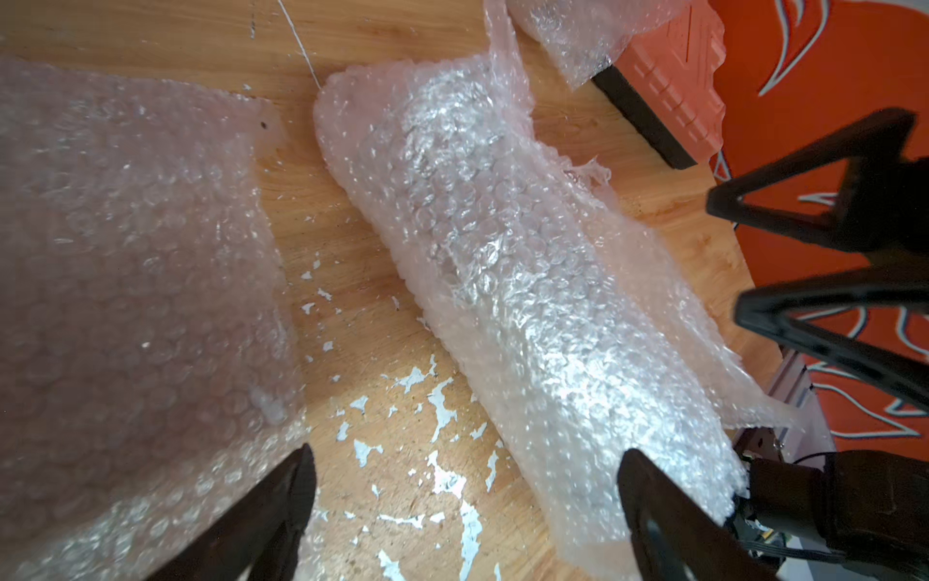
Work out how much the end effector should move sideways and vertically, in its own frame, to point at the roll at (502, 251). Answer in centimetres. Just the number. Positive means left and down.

[-1.5, -3.4]

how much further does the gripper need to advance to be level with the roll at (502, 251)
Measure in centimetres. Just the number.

7.3

